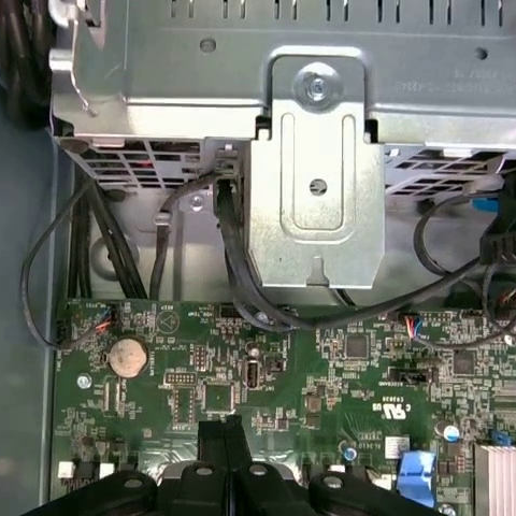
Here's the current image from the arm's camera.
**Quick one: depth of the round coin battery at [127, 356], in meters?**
roughly 0.223 meters

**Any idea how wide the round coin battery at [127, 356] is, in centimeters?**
roughly 2.0 centimeters

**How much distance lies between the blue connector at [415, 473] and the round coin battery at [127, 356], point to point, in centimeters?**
roughly 16.3 centimeters

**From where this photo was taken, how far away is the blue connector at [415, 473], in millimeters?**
roughly 221 millimeters

